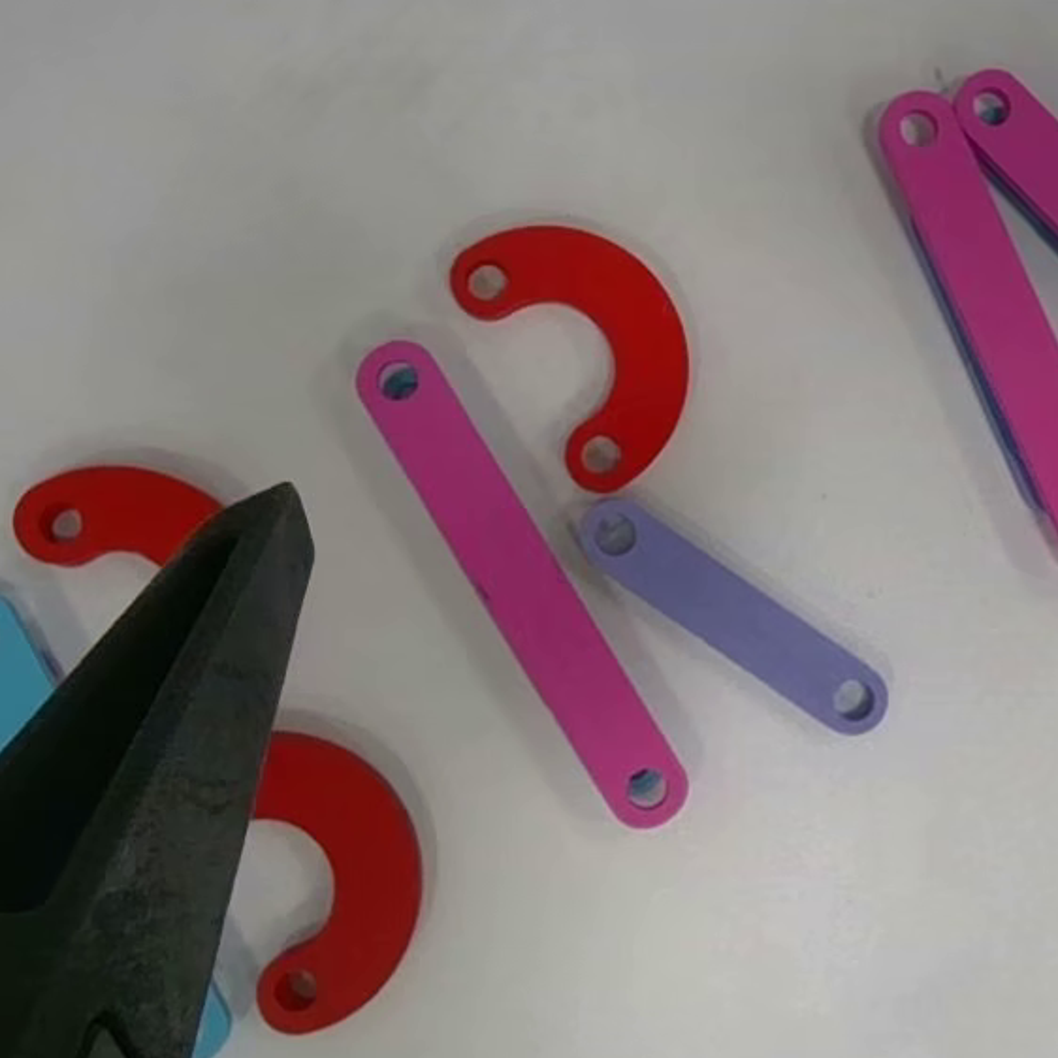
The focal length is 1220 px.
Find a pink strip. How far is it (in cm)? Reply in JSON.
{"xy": [511, 567], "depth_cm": 28.9}
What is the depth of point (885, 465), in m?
0.308
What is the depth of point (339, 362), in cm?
29.5
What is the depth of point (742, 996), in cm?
30.0
